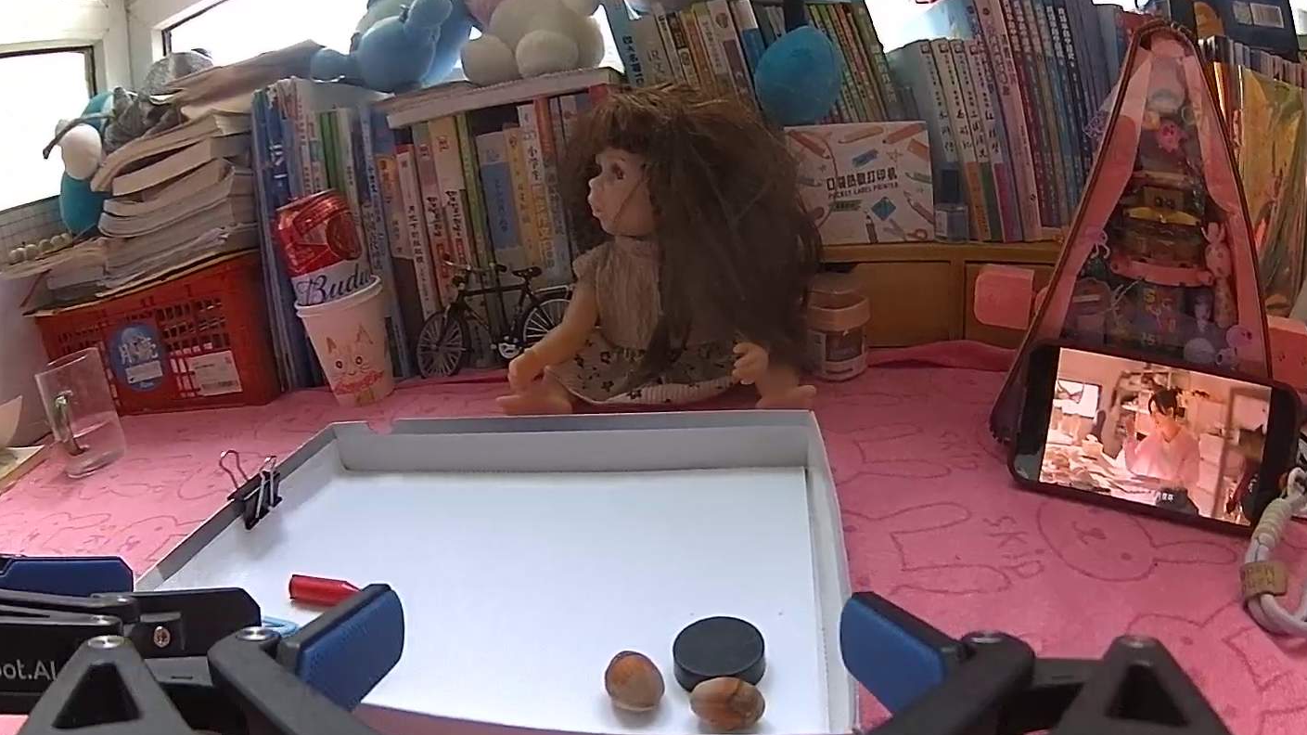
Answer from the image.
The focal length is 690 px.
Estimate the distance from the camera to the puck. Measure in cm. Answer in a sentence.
I'd say 23.7 centimetres.

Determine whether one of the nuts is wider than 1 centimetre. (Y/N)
Y.

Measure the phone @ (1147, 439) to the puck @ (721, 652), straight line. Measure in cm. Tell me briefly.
Best guess: 25.1 centimetres.

